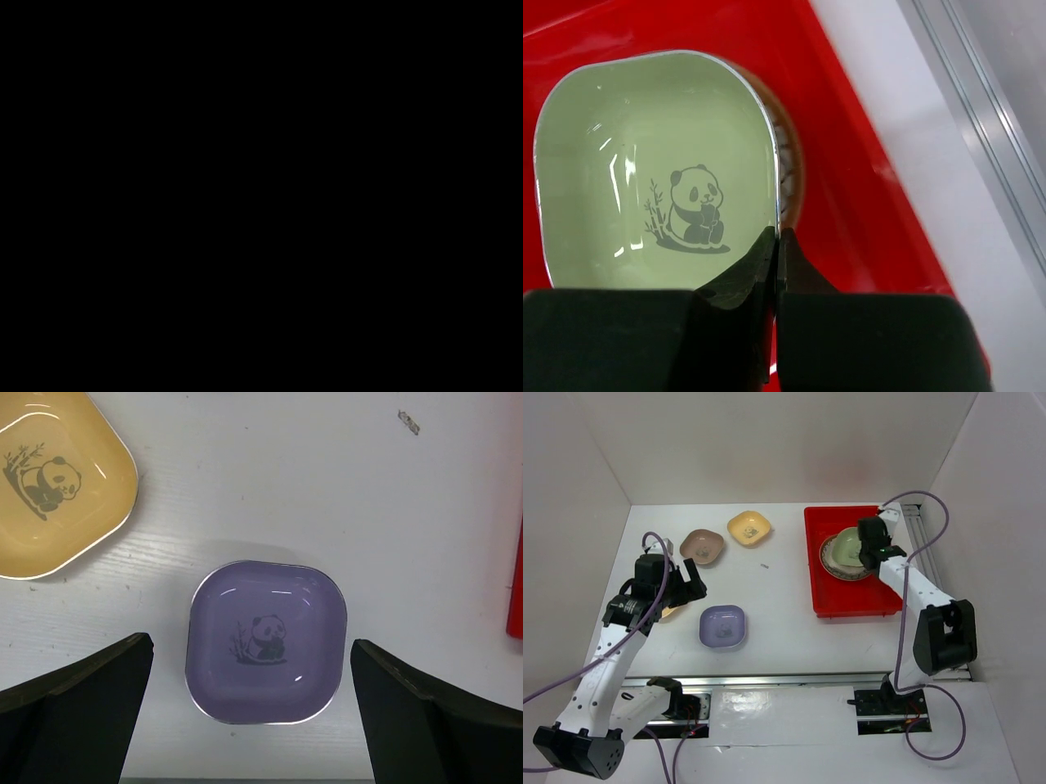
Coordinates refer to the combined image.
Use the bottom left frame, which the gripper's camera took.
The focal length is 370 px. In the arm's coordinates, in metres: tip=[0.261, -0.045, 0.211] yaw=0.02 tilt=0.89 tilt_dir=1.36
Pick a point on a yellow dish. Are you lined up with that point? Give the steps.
Yellow dish: at (37, 475)
Where the gripper would land if lowered vertically: (200, 615)
Gap right in the picture ≈ -0.132 m
Gap up in the picture ≈ 0.115 m
Picture right, in the arm's axes = (cos(yaw), sin(yaw)) = (cos(0.02), sin(0.02)) = (1.000, 0.020)
Picture up, in the arm's axes = (-sin(yaw), cos(yaw)) = (-0.020, 1.000)
Move = gap right * picture right + gap up * picture up = -0.132 * (1.000, 0.020) + 0.115 * (-0.020, 1.000) = (-0.134, 0.112) m
Goal = tip + move = (0.261, -0.045) + (-0.134, 0.112) = (0.127, 0.067) m
Distance to move = sqrt((-0.134)^2 + 0.112^2) = 0.175 m
Lined up (within 0.02 m)? 0.175 >= 0.02, so no
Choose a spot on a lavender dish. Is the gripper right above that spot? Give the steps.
Lavender dish: at (265, 641)
Where the gripper would land if lowered vertically: (200, 615)
Gap right in the picture ≈ 0.062 m
Gap up in the picture ≈ -0.027 m
Picture right, in the arm's axes = (cos(yaw), sin(yaw)) = (cos(0.02), sin(0.02)) = (1.000, 0.020)
Picture up, in the arm's axes = (-sin(yaw), cos(yaw)) = (-0.020, 1.000)
Move = gap right * picture right + gap up * picture up = 0.062 * (1.000, 0.020) + (-0.027) * (-0.020, 1.000) = (0.063, -0.026) m
Goal = tip + move = (0.261, -0.045) + (0.063, -0.026) = (0.324, -0.071) m
Distance to move = sqrt(0.063^2 + (-0.026)^2) = 0.068 m
Lined up (within 0.02 m)? 0.068 >= 0.02, so no
